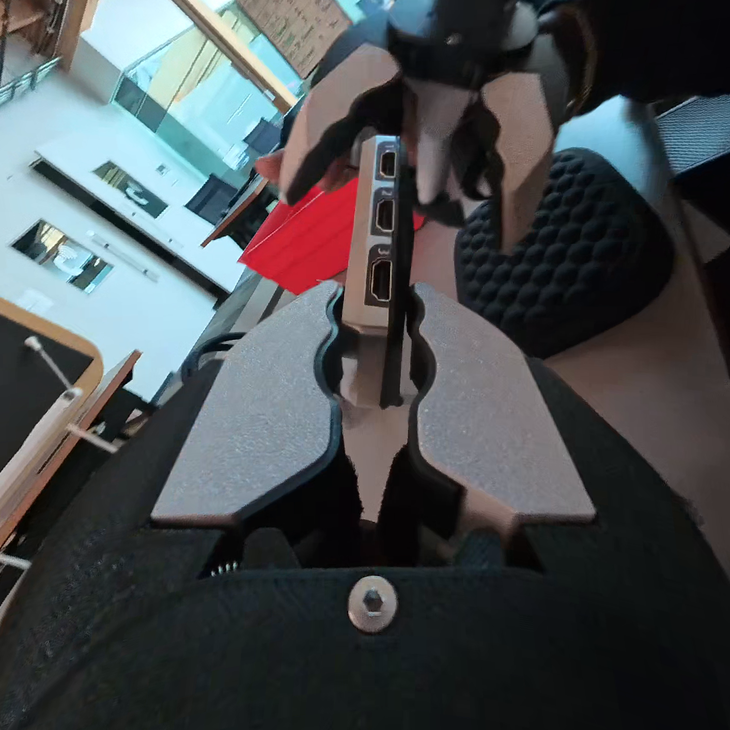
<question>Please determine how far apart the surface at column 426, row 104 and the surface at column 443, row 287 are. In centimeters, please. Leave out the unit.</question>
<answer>17.2</answer>
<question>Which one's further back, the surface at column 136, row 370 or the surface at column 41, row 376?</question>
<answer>surface at column 136, row 370</answer>
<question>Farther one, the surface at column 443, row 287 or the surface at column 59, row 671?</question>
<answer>surface at column 443, row 287</answer>
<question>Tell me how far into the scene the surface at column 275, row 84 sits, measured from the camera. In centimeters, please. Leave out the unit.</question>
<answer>416.7</answer>
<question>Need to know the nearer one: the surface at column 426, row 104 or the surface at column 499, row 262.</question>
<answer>surface at column 426, row 104</answer>
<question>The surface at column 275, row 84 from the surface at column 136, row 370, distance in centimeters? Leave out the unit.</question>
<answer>341.3</answer>
